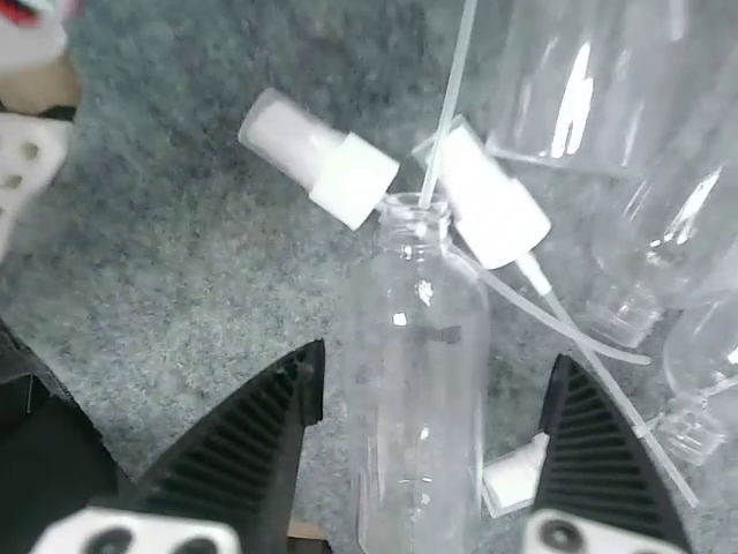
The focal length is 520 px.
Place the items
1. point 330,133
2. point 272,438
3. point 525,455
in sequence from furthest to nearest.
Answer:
point 525,455 → point 330,133 → point 272,438

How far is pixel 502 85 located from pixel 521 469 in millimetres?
127

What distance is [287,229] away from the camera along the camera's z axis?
0.538 ft

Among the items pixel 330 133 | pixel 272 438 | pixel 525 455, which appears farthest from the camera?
pixel 525 455

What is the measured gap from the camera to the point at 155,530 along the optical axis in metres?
0.073

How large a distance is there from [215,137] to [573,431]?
12.6 cm

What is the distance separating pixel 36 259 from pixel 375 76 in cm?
11.9

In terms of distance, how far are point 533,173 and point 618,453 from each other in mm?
95

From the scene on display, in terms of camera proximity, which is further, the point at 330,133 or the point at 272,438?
the point at 330,133

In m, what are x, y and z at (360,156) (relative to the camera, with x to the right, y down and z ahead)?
(-0.005, -0.033, 0.139)

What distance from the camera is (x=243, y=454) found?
0.095 metres

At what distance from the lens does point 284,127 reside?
13.8cm

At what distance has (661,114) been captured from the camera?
160mm

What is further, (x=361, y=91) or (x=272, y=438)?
(x=361, y=91)

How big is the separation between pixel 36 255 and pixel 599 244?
17.9 cm

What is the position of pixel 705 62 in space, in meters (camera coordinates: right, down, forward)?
(0.098, -0.065, 0.156)

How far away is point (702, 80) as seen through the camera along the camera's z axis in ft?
0.517

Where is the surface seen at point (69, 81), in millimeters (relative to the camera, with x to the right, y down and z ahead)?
(-87, -56, 147)

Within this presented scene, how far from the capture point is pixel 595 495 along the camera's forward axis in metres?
0.085

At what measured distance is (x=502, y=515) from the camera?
0.640 ft

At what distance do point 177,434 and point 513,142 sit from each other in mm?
150

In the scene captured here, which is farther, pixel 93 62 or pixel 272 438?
pixel 93 62

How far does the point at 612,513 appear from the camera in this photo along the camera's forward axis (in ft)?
0.267
